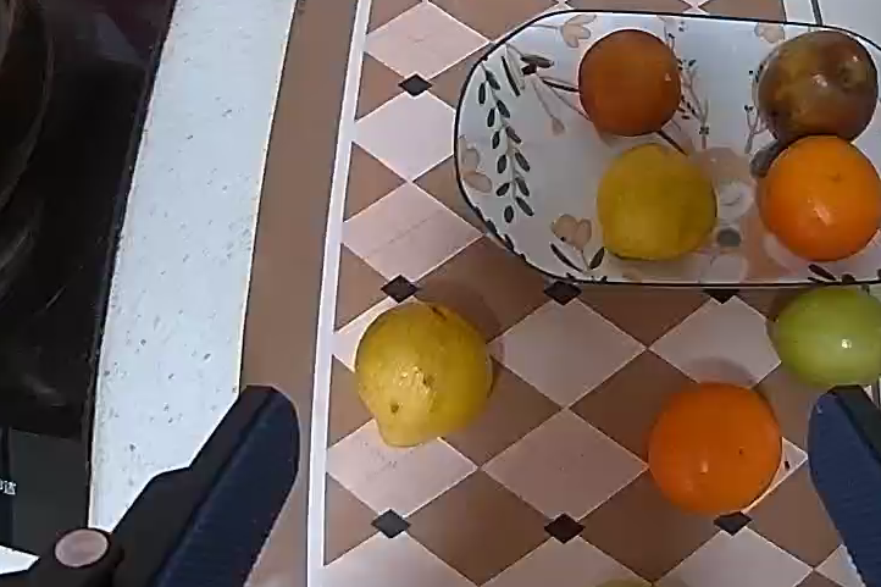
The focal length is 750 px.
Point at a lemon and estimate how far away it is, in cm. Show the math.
Location: (420, 372)
Opposite edges: (391, 308), (453, 431)
Span in pixels = √((453 - 391)² + (431 - 308)²) = 138 px
Actual span ≈ 6.0 cm
Distance = focal length × actual span / span in pixels = 750 × 6.0 / 138 = 32.6 cm
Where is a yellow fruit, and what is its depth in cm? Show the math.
Location: (655, 201)
Opposite edges: (597, 203), (716, 203)
Span in pixels = 716 - 597 = 119 px
Actual span ≈ 5.6 cm
Distance = focal length × actual span / span in pixels = 750 × 5.6 / 119 = 35.3 cm
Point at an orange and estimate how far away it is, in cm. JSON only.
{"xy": [823, 198], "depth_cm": 34.1}
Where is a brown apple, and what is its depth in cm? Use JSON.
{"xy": [816, 88], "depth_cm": 36.1}
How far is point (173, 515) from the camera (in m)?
0.081
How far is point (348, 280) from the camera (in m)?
0.375
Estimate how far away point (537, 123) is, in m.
0.404
